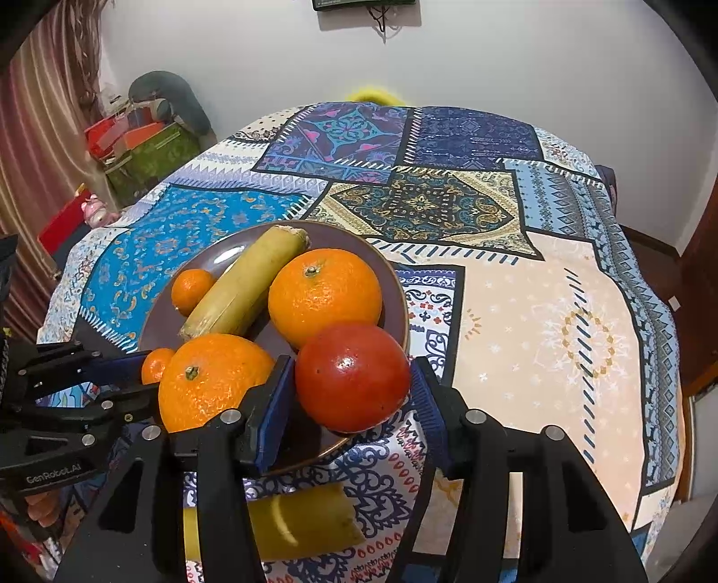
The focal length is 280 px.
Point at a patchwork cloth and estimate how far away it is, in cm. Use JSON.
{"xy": [532, 306], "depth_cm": 17.0}
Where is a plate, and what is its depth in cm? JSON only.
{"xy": [308, 442], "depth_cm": 12.0}
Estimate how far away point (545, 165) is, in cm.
28.8
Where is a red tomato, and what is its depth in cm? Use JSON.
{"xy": [352, 377], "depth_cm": 9.8}
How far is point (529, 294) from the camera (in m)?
0.18
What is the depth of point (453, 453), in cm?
6.5
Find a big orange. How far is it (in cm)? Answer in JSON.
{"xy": [322, 288], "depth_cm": 13.9}
